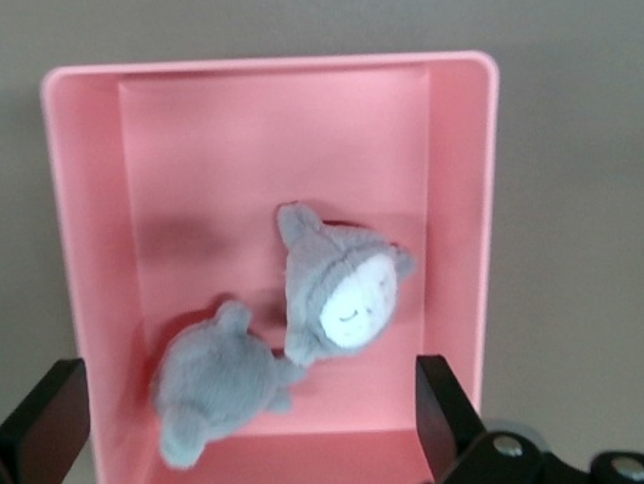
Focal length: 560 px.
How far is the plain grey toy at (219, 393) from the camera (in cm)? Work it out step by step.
Actual size ≈ 7.5 cm
Edges: (182, 332), (240, 427)
Size in the image = √((240 - 182)² + (427 - 332)²) = 111 px
Distance from the camera = focal length × actual size / size in the image = 560 × 7.5 / 111 = 37.8 cm
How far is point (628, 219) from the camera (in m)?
0.40
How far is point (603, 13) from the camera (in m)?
0.37
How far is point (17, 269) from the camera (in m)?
0.41
